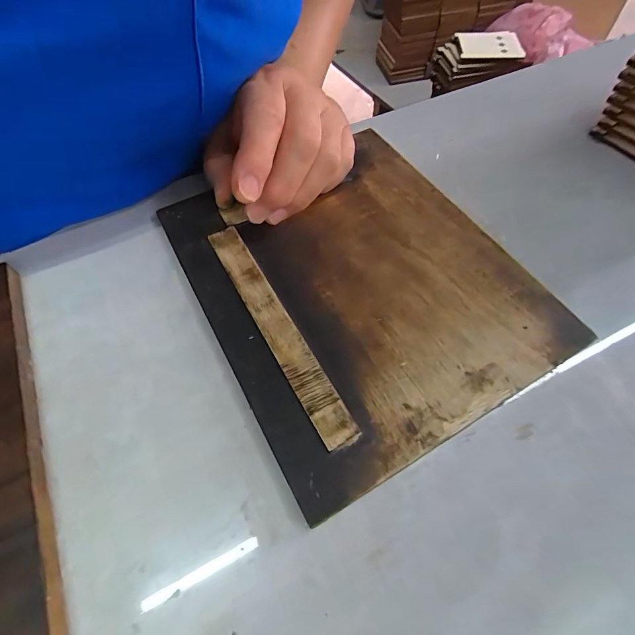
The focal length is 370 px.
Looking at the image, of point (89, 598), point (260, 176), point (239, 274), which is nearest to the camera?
point (89, 598)

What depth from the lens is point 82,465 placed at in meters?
0.16

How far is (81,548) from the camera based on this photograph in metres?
0.14

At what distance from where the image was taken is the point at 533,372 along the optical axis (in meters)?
0.17

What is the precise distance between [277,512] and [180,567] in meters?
0.04

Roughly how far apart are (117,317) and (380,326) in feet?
0.46

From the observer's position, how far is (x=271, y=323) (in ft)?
0.60

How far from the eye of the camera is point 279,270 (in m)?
0.20

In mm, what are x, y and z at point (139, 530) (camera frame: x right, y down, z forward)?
(-71, 86, 148)

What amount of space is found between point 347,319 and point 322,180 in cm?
8.3

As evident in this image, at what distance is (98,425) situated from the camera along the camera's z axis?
17.0 cm

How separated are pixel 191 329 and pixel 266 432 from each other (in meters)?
0.07

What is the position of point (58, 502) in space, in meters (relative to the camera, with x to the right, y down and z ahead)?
(-0.108, 0.077, 0.153)

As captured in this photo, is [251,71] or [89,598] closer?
[89,598]

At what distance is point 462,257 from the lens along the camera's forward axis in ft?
0.68

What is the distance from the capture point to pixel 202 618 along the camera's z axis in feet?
0.44

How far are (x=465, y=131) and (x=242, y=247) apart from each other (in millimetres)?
411

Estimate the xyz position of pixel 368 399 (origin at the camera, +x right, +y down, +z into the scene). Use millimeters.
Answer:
(23, 37, 166)

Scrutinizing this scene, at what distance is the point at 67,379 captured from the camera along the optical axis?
181 mm

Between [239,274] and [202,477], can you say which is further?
[239,274]

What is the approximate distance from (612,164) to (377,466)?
202mm

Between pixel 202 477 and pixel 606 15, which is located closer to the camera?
pixel 202 477

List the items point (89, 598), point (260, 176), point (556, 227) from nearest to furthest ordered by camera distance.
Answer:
point (89, 598) → point (260, 176) → point (556, 227)
